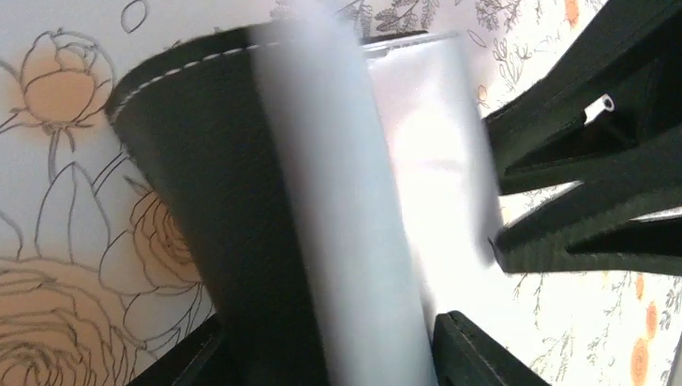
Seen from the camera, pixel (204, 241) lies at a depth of 3.3 in.
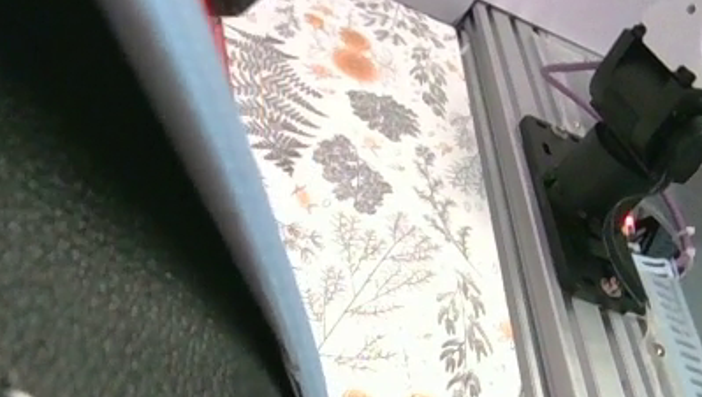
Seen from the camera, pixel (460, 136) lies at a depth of 24.5 in.
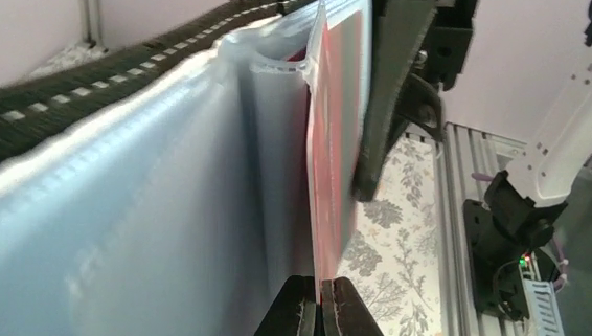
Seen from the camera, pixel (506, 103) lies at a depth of 32.9 in.
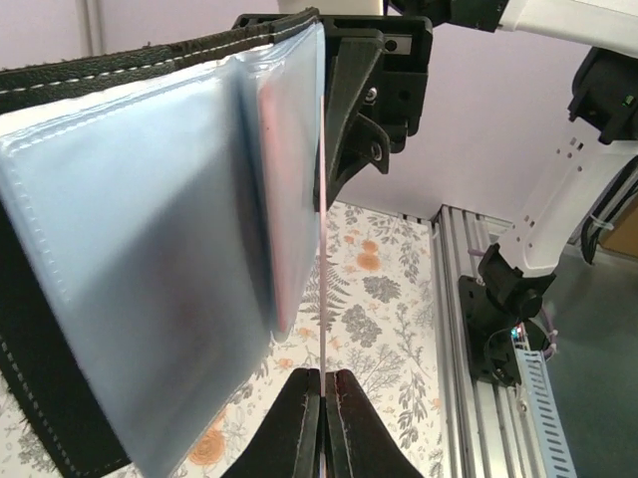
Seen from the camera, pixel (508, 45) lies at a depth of 27.4 in.
